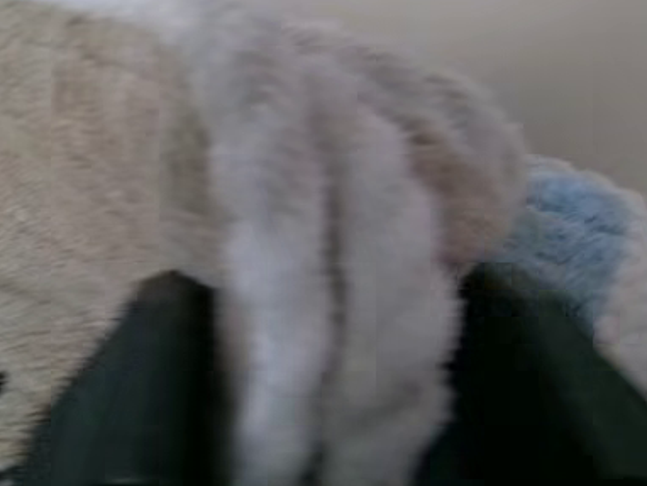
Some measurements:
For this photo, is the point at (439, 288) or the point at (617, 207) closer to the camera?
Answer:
point at (439, 288)
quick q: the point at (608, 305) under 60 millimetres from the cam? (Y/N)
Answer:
N
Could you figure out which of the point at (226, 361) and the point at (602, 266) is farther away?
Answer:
point at (602, 266)
